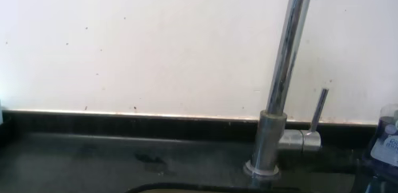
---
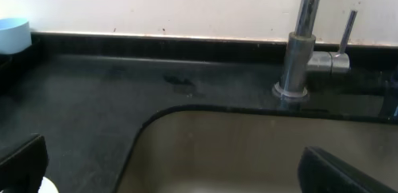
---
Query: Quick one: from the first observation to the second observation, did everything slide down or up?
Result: Up.
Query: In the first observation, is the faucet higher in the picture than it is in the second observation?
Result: No.
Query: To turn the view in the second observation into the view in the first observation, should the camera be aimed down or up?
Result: Up.
